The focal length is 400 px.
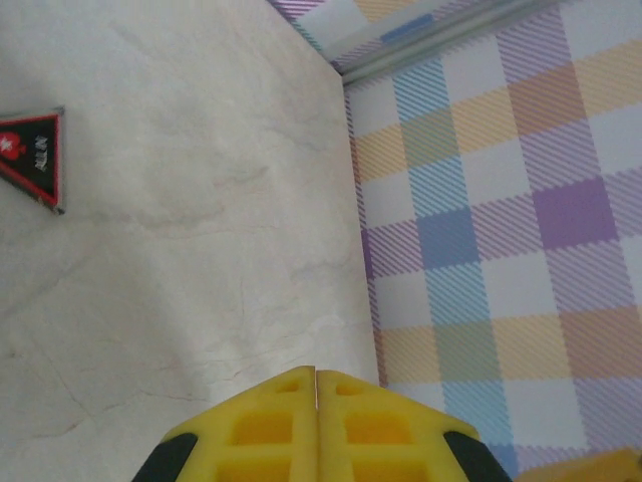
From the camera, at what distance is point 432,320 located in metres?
0.628

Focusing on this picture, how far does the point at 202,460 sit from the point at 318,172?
511 millimetres

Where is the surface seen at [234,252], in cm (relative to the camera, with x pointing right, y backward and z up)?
(-7.6, -37.2, -1.0)

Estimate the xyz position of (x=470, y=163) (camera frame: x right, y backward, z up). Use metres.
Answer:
(0.248, -0.625, 0.126)

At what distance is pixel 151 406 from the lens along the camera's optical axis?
0.886ft

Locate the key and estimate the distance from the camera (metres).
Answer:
[315,387], 0.079 metres

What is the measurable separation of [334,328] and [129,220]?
303 mm

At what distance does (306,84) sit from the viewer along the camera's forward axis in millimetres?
572

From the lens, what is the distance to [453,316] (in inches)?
24.13

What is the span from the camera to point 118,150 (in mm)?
286

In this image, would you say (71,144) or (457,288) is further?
(457,288)

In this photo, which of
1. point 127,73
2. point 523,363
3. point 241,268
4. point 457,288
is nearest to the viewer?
point 127,73

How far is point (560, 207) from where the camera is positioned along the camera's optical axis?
55.5cm

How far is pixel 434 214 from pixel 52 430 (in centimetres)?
56.9

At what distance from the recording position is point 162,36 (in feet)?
1.126

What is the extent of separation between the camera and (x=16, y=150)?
0.221 m

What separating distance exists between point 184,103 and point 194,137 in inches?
1.21

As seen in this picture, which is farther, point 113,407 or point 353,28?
point 353,28
